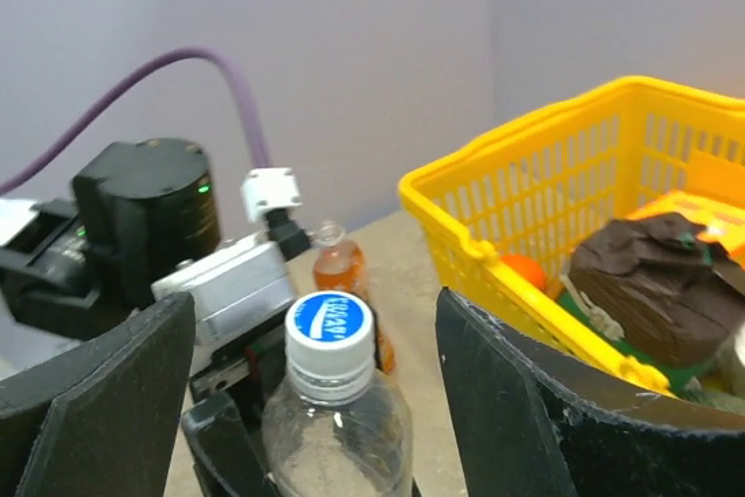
If this photo were rotated a quarter turn anticlockwise, which part would the yellow basket at 540,181 end up in, bottom or top?

top

For someone looking through this camera's viewfinder, is the yellow basket at 540,181 on their right or left?

right

